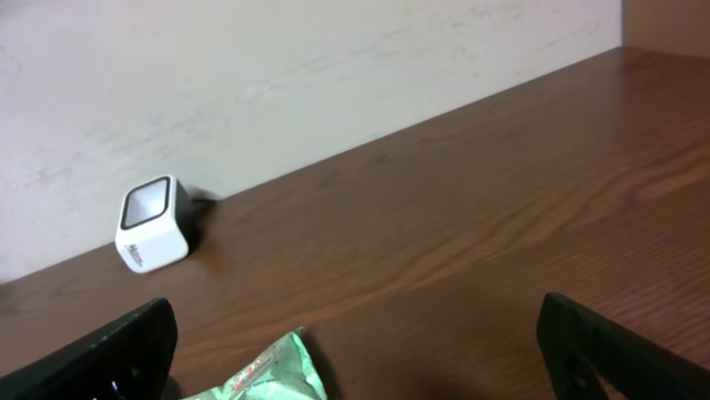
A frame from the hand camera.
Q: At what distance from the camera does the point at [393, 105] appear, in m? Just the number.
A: 0.605
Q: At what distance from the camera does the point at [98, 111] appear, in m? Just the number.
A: 0.525
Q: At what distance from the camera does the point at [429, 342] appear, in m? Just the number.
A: 0.272
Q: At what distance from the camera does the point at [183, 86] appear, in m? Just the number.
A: 0.531
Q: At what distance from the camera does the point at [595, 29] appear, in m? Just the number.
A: 0.605
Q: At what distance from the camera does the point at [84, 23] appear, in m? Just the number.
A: 0.475
